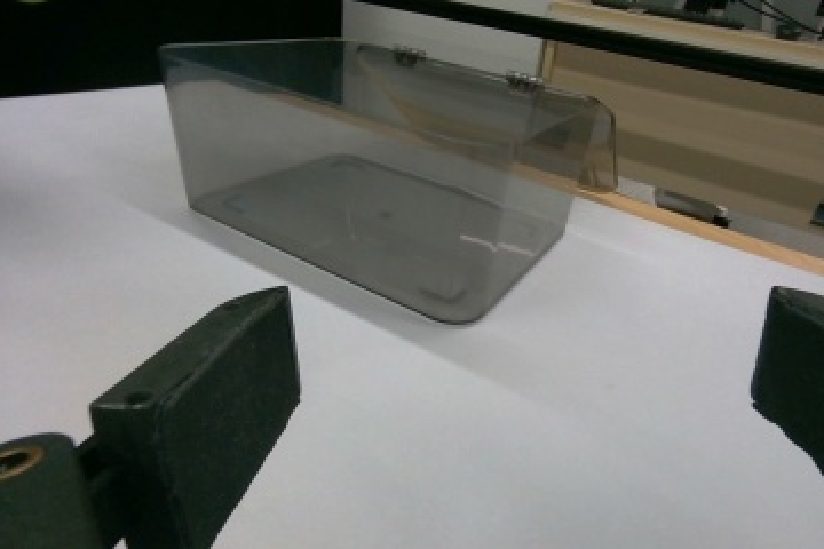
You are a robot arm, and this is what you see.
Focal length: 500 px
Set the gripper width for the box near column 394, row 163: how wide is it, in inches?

9.9 inches.

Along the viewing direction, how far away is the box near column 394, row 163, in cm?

22.9 centimeters.

